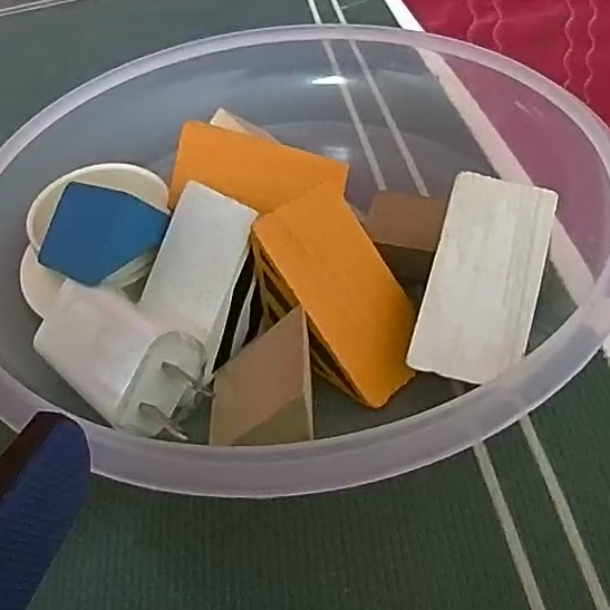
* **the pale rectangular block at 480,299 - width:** 29 millimetres
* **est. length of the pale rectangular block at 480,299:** 57 millimetres
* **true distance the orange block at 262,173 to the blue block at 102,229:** 56 millimetres
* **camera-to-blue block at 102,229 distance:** 185 millimetres
